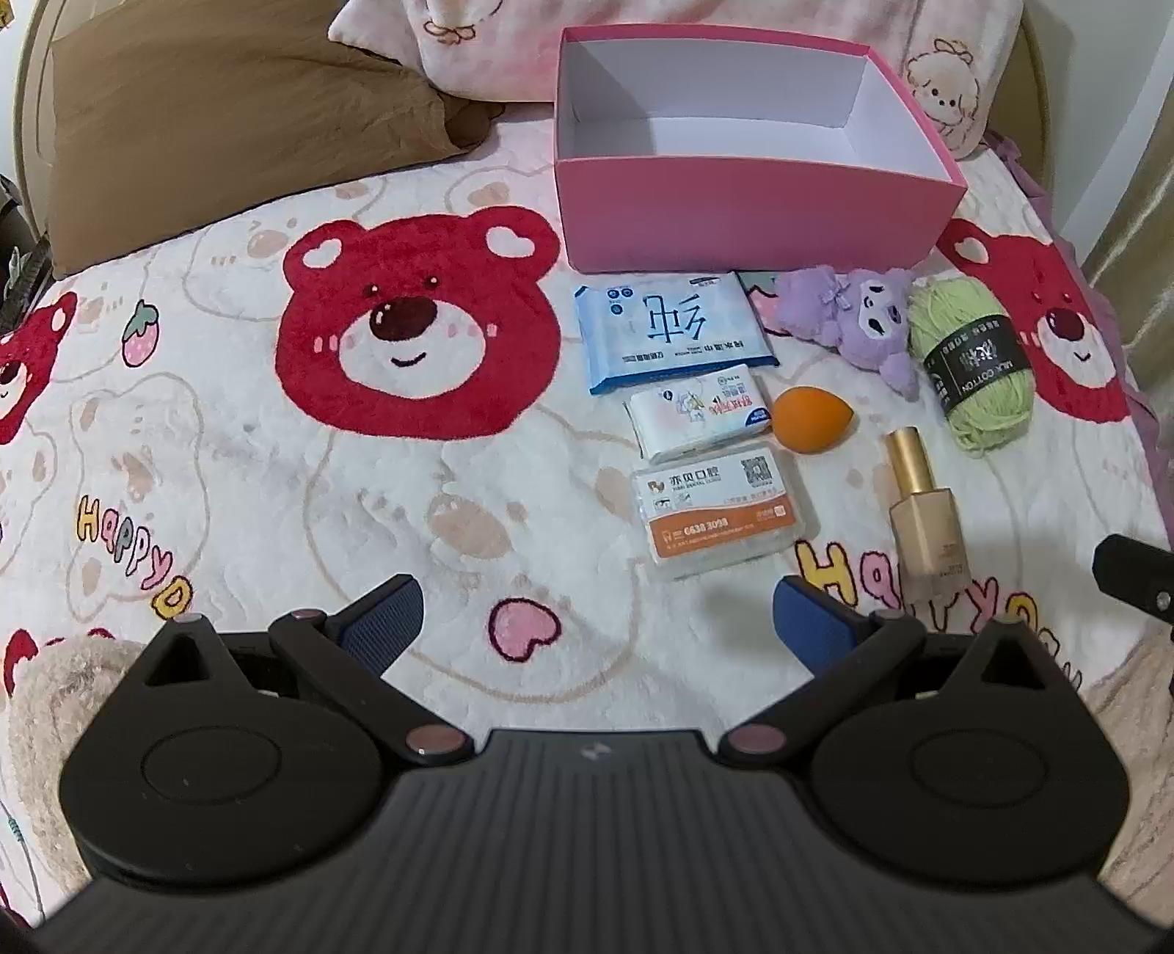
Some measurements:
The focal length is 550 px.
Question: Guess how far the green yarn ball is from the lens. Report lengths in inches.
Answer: 10.9

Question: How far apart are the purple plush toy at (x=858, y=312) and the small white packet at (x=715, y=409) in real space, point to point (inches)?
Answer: 4.9

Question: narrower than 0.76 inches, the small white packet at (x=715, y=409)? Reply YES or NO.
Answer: NO

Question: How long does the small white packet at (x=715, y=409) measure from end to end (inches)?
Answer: 3.2

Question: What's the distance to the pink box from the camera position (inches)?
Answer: 11.6

